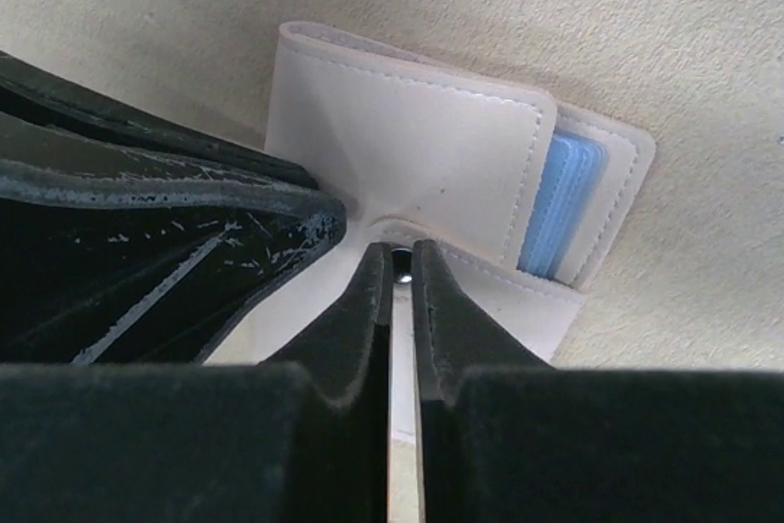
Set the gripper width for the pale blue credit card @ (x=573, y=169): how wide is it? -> 1.1 centimeters
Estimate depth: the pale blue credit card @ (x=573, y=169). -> 13.3 centimeters
